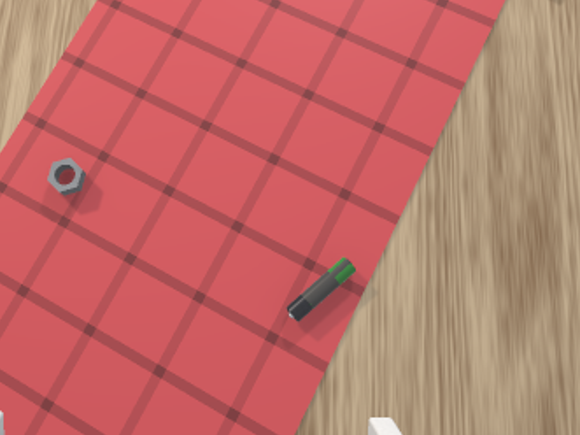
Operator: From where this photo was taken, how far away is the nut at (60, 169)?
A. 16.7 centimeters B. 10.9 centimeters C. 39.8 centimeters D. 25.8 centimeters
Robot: C. 39.8 centimeters
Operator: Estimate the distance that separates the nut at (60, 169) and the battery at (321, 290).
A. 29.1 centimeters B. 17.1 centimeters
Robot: B. 17.1 centimeters
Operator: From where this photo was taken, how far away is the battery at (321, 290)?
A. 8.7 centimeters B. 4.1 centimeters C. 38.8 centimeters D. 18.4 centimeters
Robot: C. 38.8 centimeters
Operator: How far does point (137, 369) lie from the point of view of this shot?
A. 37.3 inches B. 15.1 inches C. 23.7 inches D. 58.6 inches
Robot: B. 15.1 inches
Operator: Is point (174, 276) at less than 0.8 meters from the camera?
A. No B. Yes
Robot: B. Yes
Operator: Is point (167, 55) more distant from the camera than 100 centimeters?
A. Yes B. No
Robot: B. No
